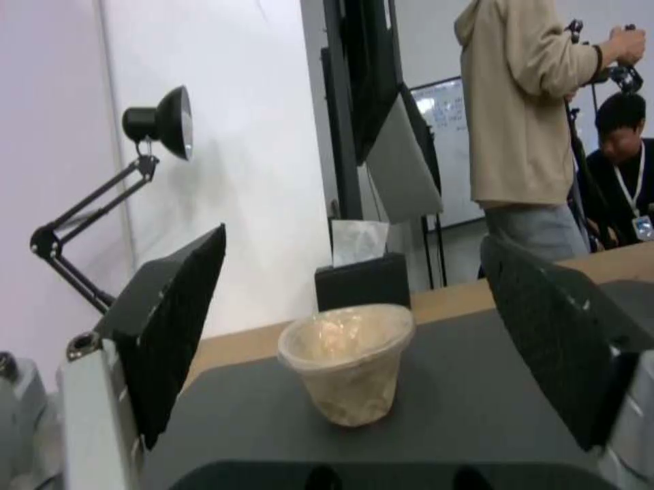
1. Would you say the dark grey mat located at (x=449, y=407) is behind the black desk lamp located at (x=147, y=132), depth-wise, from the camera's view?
nope
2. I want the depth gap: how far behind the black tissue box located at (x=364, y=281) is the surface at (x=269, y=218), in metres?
approx. 0.203 m
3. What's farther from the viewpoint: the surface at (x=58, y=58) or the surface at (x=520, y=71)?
the surface at (x=520, y=71)
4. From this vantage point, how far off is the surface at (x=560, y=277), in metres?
approx. 0.091 m
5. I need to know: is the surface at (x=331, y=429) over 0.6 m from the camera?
nope
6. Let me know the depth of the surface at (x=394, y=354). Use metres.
approx. 0.290 m
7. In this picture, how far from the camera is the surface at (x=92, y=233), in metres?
approx. 0.871 m
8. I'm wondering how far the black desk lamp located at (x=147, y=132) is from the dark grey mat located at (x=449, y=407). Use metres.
approx. 0.710 m
